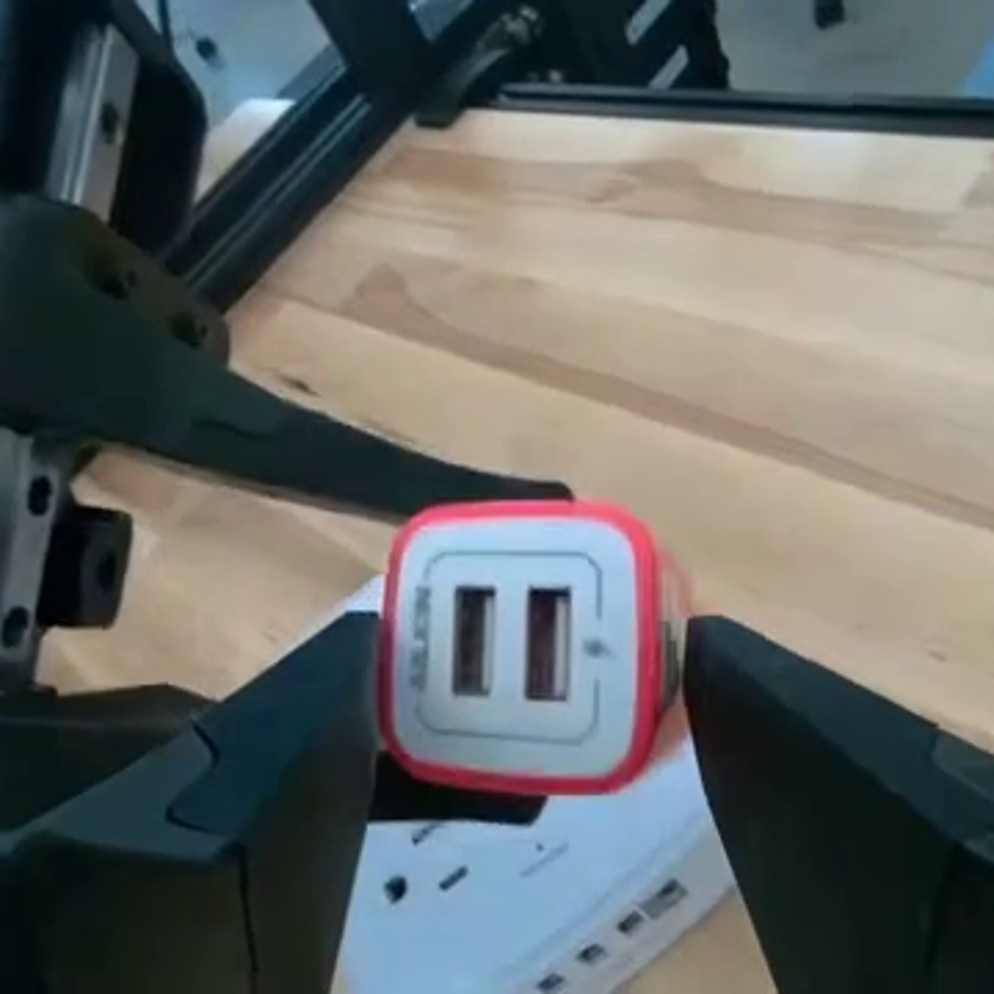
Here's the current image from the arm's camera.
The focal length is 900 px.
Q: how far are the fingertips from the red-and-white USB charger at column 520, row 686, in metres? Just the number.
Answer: 0.013
